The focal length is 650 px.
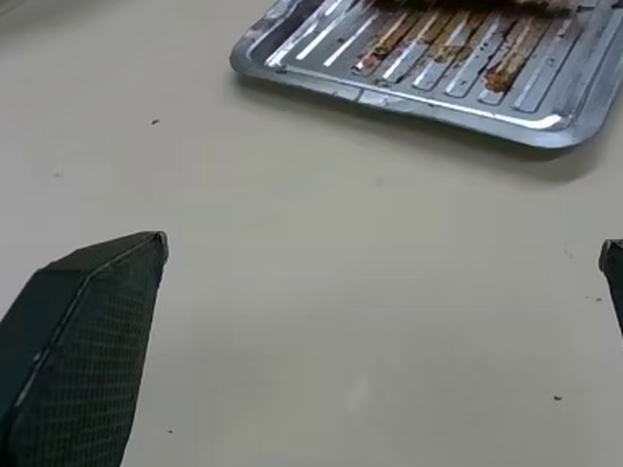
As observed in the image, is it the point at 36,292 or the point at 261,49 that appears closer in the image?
the point at 36,292

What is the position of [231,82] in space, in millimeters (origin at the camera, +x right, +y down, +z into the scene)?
(-30, -57, 247)

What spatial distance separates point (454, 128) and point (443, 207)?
0.036 metres

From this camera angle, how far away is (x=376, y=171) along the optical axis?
0.200 meters

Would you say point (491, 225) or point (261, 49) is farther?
point (261, 49)

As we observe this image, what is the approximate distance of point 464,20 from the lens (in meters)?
0.256

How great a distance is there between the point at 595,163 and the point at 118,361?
0.157 metres

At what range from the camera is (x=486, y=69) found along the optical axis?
0.231 metres

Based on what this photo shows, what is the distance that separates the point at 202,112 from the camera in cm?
23.7

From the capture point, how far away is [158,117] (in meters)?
0.239

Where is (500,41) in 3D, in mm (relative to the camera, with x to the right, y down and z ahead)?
(72, -73, 243)

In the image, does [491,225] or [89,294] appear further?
[491,225]

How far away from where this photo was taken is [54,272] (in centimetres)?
7.7

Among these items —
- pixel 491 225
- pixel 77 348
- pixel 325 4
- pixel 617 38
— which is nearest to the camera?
pixel 77 348

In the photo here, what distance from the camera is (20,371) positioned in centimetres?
6.3

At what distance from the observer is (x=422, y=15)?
261 millimetres

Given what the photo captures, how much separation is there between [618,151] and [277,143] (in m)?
0.107

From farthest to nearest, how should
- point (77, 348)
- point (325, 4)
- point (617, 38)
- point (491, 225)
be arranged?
1. point (325, 4)
2. point (617, 38)
3. point (491, 225)
4. point (77, 348)

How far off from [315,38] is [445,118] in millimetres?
76

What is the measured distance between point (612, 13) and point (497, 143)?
88 millimetres

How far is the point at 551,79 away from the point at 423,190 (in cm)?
7.0

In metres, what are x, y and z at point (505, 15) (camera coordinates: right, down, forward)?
(0.078, -0.088, 0.255)

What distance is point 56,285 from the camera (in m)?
0.074
